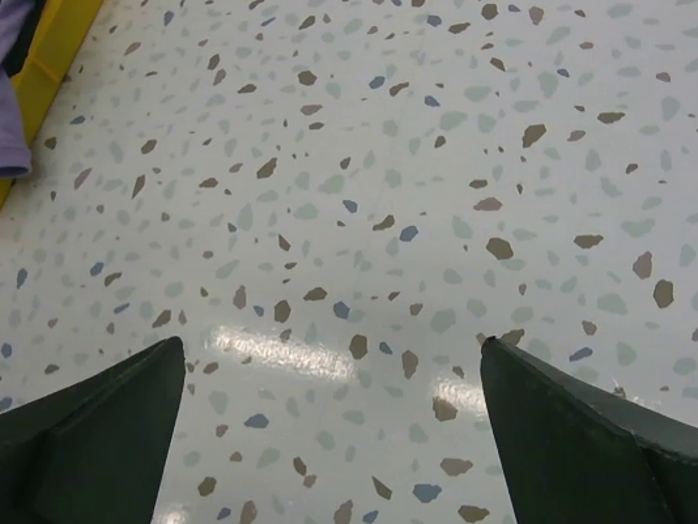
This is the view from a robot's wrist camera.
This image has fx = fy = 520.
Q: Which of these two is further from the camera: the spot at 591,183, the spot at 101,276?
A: spot at 101,276
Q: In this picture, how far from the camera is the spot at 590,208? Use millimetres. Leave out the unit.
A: 387
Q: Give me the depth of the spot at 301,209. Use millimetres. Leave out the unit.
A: 447
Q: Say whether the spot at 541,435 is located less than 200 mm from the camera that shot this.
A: Yes
